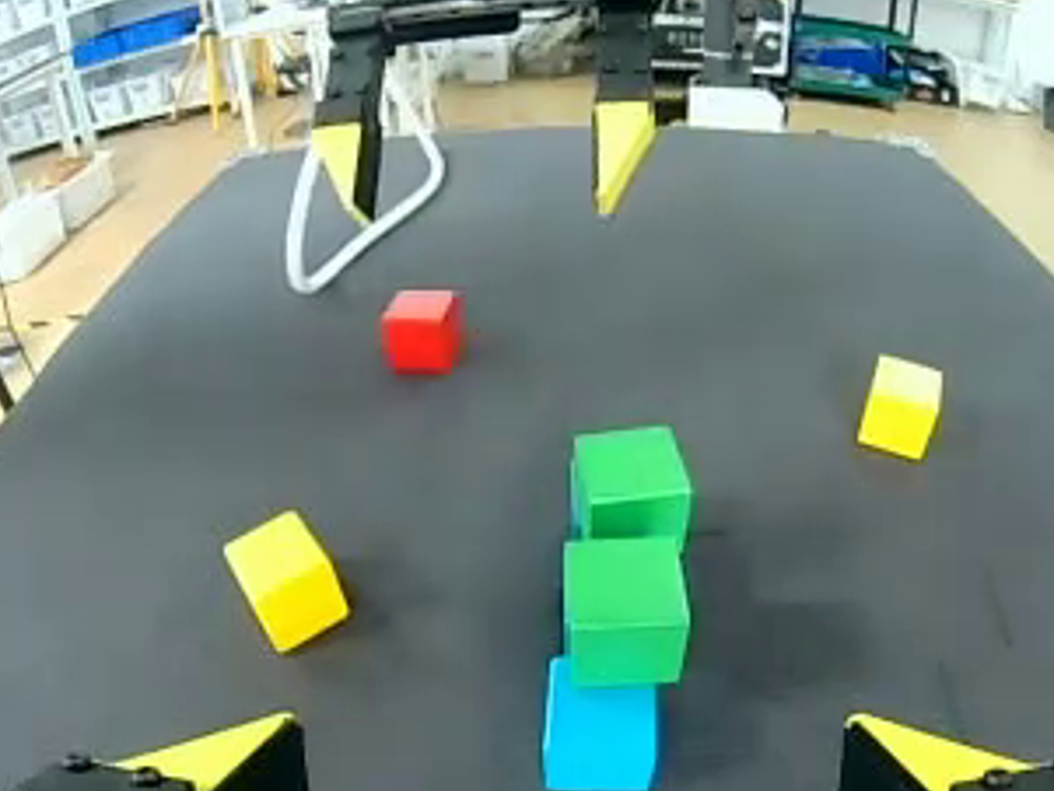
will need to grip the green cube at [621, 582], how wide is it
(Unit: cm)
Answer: Best guess: 3.0 cm.
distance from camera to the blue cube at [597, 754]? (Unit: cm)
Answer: Around 18.7 cm.
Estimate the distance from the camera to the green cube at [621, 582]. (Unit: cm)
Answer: Looks like 18.6 cm.
